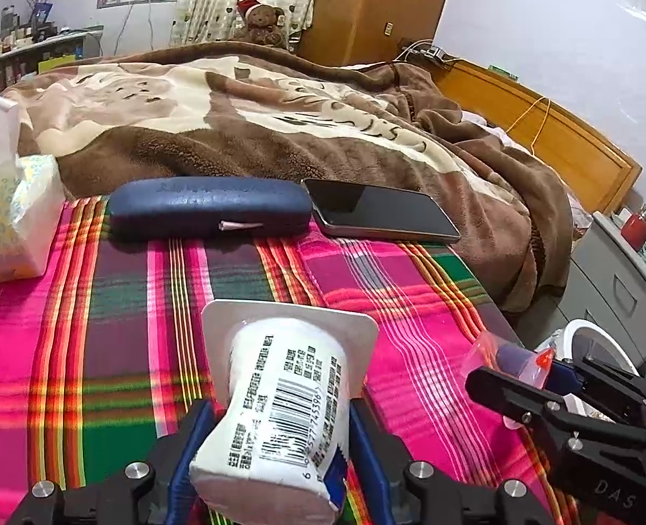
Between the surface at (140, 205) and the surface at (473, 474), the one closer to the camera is the surface at (473, 474).
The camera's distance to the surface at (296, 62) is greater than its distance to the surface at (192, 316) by 1060 mm.
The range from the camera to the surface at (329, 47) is 1771 mm.
